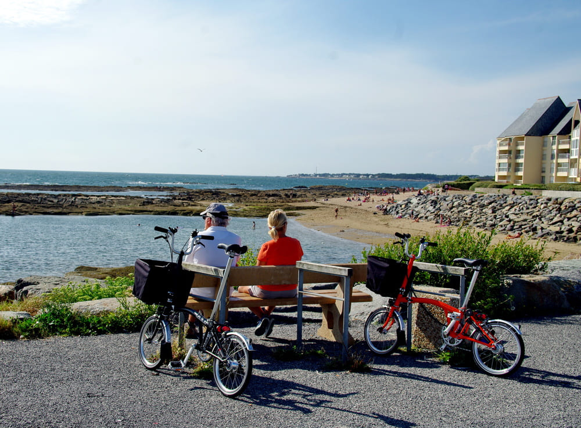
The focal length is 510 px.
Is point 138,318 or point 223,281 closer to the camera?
point 223,281

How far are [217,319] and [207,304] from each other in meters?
0.29

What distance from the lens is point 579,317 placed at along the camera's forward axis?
8.13m

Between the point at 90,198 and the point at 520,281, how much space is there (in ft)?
205

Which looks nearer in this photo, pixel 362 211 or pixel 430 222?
pixel 430 222

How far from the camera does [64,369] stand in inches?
203

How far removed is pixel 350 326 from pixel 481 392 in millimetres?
2691

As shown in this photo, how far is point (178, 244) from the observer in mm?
25734

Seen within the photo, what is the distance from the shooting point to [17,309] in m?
8.17

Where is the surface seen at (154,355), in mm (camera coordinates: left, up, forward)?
(1421, -1478, 5277)

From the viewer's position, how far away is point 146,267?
16.0 feet

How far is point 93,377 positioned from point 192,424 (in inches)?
59.9

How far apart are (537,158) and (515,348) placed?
59.7 m

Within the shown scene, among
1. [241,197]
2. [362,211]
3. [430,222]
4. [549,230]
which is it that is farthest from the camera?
[241,197]

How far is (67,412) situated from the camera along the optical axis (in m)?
4.08

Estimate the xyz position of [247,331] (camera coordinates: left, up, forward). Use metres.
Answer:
(0.59, -1.62, 6.97)

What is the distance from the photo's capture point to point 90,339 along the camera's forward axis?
625 centimetres

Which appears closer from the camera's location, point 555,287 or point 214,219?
point 214,219

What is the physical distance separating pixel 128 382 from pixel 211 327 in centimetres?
97

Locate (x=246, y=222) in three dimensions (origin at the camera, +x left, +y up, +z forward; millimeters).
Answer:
(3673, -681, 42375)

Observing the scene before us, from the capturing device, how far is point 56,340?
613 cm

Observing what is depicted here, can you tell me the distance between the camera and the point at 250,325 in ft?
24.1

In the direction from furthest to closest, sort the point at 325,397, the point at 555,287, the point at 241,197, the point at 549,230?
the point at 241,197 → the point at 549,230 → the point at 555,287 → the point at 325,397
